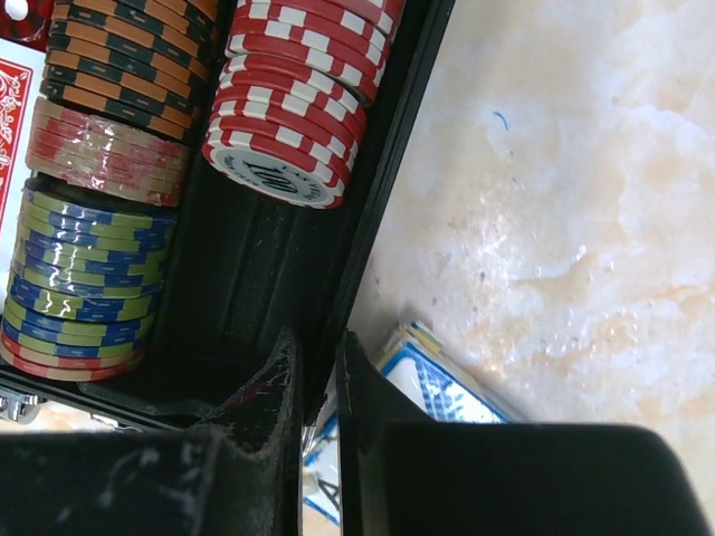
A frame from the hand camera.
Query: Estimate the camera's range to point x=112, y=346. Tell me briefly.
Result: 0.133 m or so.
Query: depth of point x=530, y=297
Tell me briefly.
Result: I'd estimate 0.163 m.
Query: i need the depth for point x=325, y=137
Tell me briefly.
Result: Estimated at 0.112 m.
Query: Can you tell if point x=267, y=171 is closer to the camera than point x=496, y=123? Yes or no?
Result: Yes
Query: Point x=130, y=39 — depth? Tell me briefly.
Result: 0.115 m from the camera.
